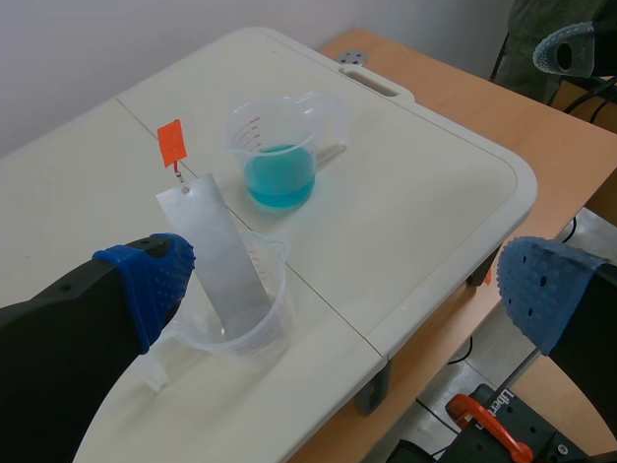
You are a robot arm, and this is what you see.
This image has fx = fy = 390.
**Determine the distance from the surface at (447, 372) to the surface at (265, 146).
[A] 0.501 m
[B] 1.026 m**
B

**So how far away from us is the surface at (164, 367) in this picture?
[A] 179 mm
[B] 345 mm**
B

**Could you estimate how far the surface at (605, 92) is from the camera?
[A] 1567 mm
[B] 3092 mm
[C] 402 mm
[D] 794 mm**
D

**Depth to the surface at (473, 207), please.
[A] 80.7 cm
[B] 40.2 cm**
B

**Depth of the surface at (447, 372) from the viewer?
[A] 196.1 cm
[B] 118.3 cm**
B

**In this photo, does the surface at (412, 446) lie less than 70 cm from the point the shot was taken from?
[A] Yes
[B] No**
A

